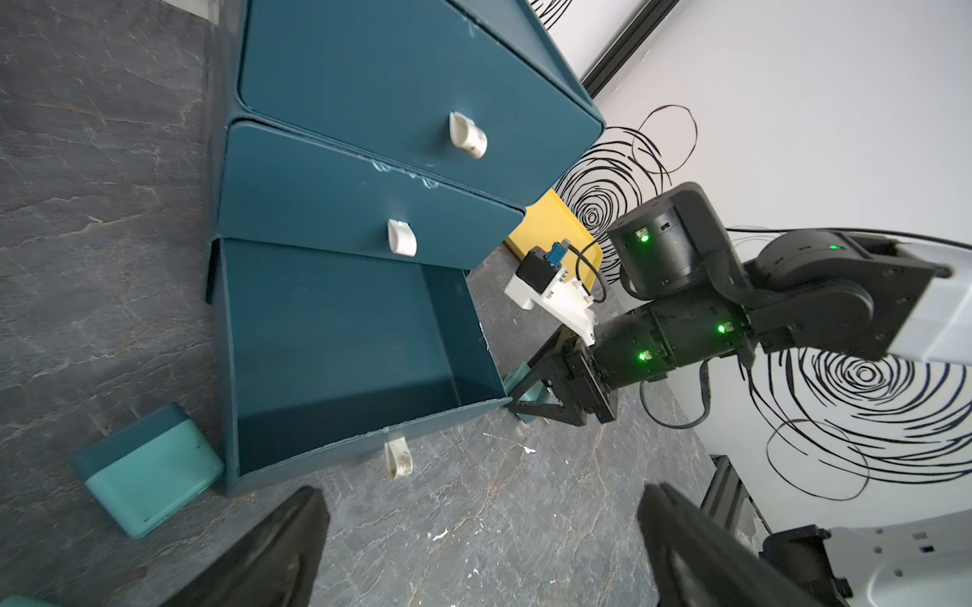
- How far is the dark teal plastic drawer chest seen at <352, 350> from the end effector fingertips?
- 214 millimeters
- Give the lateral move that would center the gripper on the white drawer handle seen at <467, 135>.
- left: 7 millimeters
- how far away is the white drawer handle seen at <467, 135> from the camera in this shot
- 162 millimeters
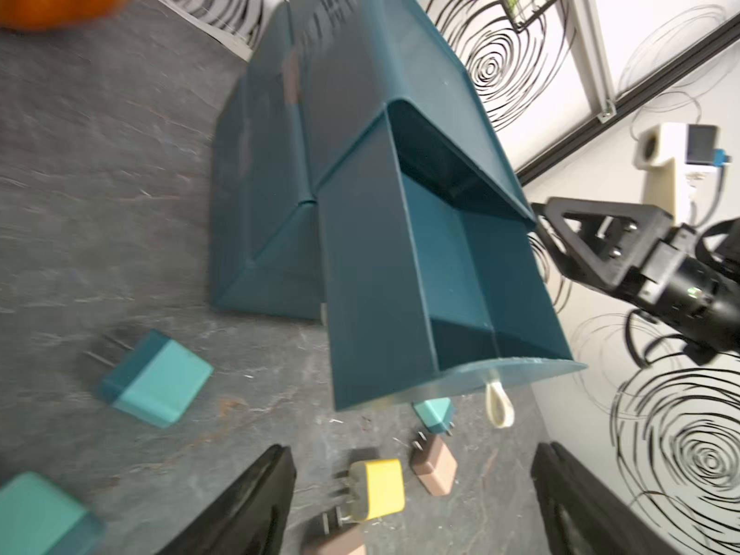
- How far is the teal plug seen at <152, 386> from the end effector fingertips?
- 183 millimeters
